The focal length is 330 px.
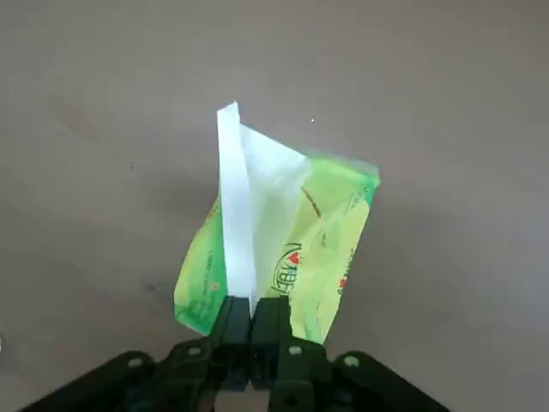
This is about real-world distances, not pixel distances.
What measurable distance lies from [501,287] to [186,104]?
0.903 feet

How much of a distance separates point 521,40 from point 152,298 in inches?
13.00

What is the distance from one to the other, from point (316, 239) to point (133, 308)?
16.4 cm

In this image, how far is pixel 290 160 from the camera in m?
0.180

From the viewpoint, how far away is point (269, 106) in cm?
24.1

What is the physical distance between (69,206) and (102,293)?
0.234 feet

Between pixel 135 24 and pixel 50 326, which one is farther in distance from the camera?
pixel 50 326

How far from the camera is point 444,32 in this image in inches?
9.19

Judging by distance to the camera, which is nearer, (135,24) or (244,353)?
(244,353)

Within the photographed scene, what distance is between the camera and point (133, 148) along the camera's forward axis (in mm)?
245

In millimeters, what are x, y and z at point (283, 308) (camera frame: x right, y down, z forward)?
(3, 41, 138)

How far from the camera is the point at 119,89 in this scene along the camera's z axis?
0.789 feet

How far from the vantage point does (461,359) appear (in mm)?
259

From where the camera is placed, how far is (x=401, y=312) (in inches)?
10.07

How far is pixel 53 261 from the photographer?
25.5 cm

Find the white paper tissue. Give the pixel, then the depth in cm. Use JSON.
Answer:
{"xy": [236, 207], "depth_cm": 15.9}

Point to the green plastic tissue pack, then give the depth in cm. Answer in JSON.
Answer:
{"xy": [322, 249], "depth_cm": 19.2}

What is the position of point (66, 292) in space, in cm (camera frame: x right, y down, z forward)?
(-16.5, 6.5, 25.7)

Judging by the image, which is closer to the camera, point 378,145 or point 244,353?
point 244,353
